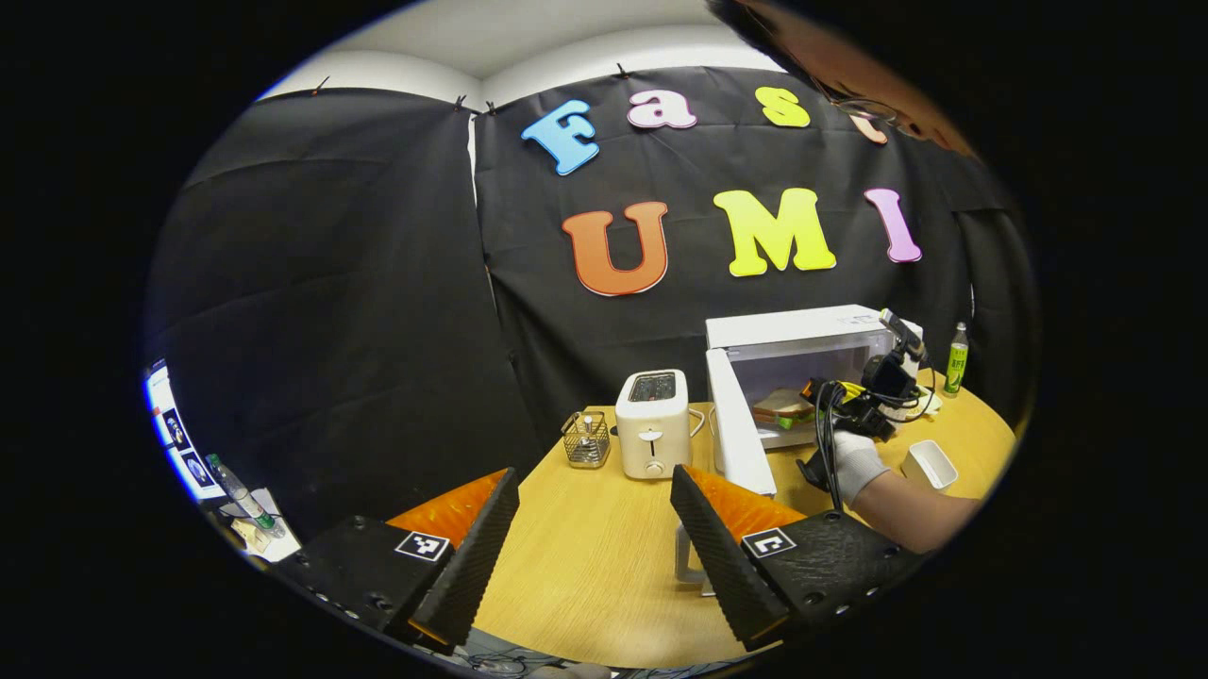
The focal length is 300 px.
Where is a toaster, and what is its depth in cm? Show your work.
Location: (651, 423)
Edges: (616, 428), (689, 422)
Size in pixels = sqrt((689 - 616)^2 + (428 - 422)^2) = 73 px
Physical size: about 11.6 cm
Depth = focal length * physical size / size in pixels = 300 * 11.6 / 73 = 47.7 cm
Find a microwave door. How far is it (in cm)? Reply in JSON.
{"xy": [741, 433], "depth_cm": 21.2}
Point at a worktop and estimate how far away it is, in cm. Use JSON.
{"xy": [585, 557], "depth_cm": 31.3}
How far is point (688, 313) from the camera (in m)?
0.788
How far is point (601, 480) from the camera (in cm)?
49.8
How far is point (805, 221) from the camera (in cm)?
65.9
